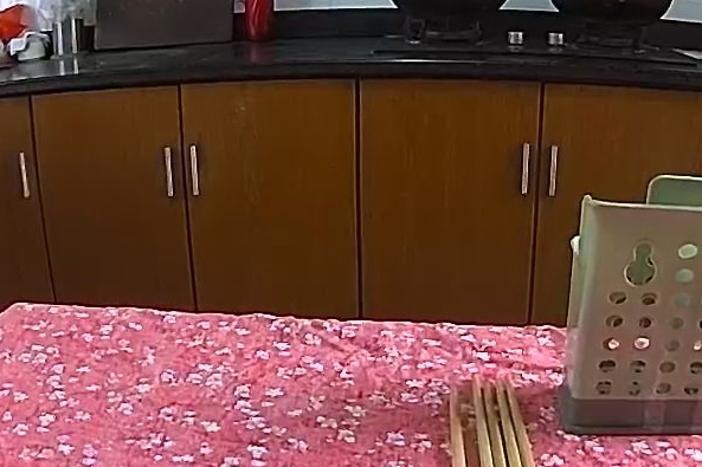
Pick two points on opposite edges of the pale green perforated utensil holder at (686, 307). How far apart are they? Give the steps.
True size: about 15.8 cm
Opposite edges: (675, 435), (698, 176)
Apparent size = sqrt((698 - 675)^2 + (435 - 176)^2) = 260 px
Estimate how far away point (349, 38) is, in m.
1.817
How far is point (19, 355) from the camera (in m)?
0.478
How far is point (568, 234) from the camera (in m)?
1.564
